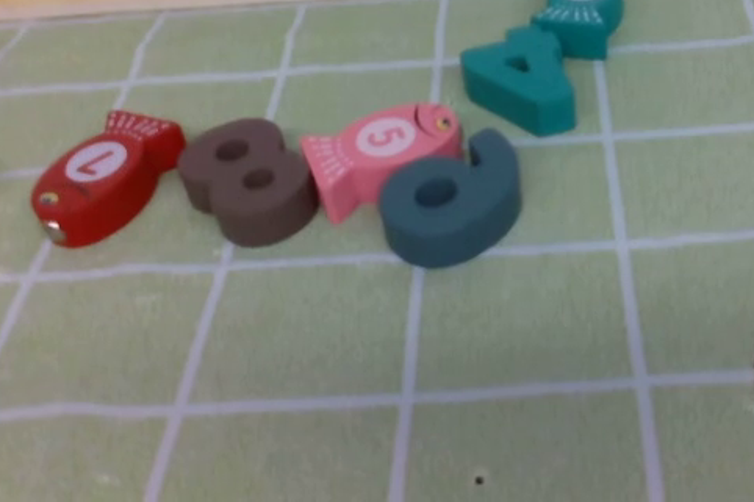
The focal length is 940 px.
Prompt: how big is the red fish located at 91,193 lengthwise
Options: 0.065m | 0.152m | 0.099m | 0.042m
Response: 0.042m

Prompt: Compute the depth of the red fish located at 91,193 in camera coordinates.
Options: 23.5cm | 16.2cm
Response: 23.5cm

